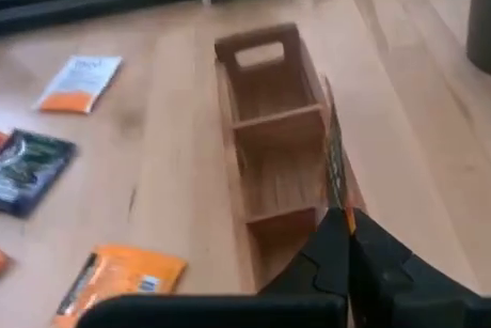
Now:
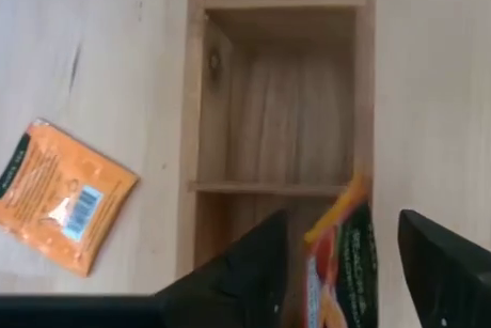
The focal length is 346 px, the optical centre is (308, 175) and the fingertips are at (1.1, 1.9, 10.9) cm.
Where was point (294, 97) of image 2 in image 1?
[293, 176]
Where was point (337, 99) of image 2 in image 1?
[322, 168]
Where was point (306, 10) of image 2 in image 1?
[290, 118]
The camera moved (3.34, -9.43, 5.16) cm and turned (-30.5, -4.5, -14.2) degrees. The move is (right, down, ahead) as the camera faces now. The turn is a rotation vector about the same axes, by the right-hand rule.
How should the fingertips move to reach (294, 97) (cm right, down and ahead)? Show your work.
Match in image 1: (293, 176)
Lens distortion: small
Without the rotation = (293, 176) rotated by (30.5, 4.5, 14.2) degrees = (346, -26)
Parallax in y = -26 − 97 = -123 px
Pixels from centre = -26 − 175 = -201 px
Depth = (focal length × move down − pixels from centre × move ahead) ÷ parallax = (346 × (-9.43) − (-201) × 5.16) ÷ (-123) = (-3262.78 − (-1037.16)) ÷ (-123) = -2225.62 ÷ (-123) = 18.1 cm
Right of the camera = (x − centre x) × depth ÷ focal length = (294 − 308) × 18.1 ÷ 346 = -0.7 cm
Down from the camera = (y − centre y) × depth ÷ focal length = (97 − 175) × 18.1 ÷ 346 = -4.1 cm
Offset = (right, down, depth) − fingertips = (-0.7, -4.1, 18.1) − (1.1, 1.9, 10.9) = (-1.8, -6.0, 7.2) cm
Between the fingers? no
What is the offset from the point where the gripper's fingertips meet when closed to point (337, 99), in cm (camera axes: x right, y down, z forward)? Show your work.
Match in image 1: (322, 168)
Lens distortion: small
Without the rotation = (322, 168) rotated by (30.5, 4.5, 14.2) degrees = (382, -28)
Parallax in y = -28 − 99 = -127 px
Pixels from centre = -28 − 175 = -203 px
Depth = (focal length × move down − pixels from centre × move ahead) ÷ parallax = (346 × (-9.43) − (-203) × 5.16) ÷ (-127) = (-3262.78 − (-1047.48)) ÷ (-127) = -2215.3 ÷ (-127) = 17.4 cm
Right of the camera = (x − centre x) × depth ÷ focal length = (337 − 308) × 17.4 ÷ 346 = 1.5 cm
Down from the camera = (y − centre y) × depth ÷ focal length = (99 − 175) × 17.4 ÷ 346 = -3.8 cm
Offset = (right, down, depth) − fingertips = (1.5, -3.8, 17.4) − (1.1, 1.9, 10.9) = (0.4, -5.7, 6.5) cm
Between the fingers? no
